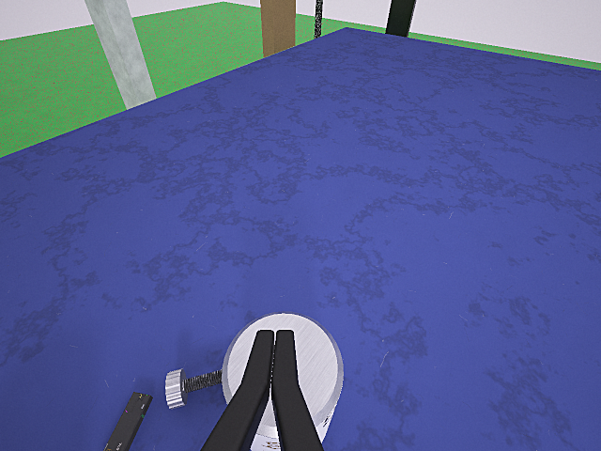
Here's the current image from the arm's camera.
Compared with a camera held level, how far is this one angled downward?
45 deg
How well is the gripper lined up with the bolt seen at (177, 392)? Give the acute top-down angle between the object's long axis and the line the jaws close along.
15 deg
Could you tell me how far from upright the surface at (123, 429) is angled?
90 deg
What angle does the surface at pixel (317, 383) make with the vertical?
90 deg
